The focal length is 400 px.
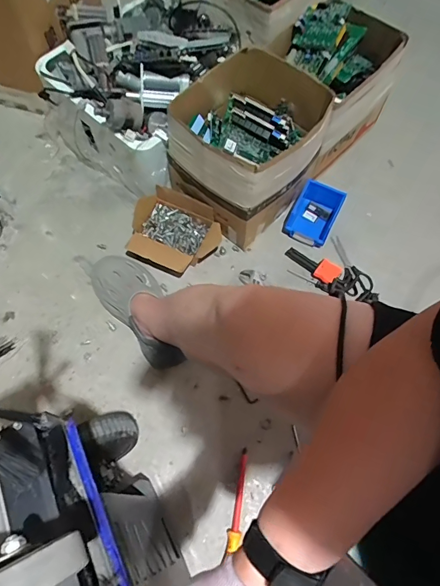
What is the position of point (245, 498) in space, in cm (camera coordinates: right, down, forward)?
(5.1, 40.2, 78.1)

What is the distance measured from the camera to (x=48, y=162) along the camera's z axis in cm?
106.8

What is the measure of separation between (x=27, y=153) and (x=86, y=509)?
94.6cm

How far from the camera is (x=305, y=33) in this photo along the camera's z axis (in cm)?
87.3

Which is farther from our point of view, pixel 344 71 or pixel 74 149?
pixel 74 149

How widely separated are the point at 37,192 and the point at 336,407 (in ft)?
3.15

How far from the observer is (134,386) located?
0.87 metres

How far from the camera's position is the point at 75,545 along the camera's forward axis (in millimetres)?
330

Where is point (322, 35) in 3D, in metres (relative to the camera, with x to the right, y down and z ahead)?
(0.221, -0.557, 0.865)

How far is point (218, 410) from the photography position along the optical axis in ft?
2.80

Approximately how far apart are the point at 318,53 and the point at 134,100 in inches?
16.40

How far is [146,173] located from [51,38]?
16.10 inches

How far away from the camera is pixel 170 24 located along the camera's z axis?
2.962 feet

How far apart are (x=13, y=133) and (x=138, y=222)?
46.8cm

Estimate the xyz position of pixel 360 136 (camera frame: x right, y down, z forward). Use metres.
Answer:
(0.392, -0.438, 1.120)

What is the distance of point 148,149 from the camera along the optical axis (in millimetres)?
869

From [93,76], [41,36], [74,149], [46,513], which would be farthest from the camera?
[74,149]

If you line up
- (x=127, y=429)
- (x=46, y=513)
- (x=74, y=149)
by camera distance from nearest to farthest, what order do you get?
(x=46, y=513) < (x=127, y=429) < (x=74, y=149)

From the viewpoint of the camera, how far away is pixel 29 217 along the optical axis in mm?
1008

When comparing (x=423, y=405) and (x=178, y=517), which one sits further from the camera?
(x=178, y=517)

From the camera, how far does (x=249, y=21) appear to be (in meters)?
0.87

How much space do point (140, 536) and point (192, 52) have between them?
909 mm

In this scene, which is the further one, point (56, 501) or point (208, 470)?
point (208, 470)
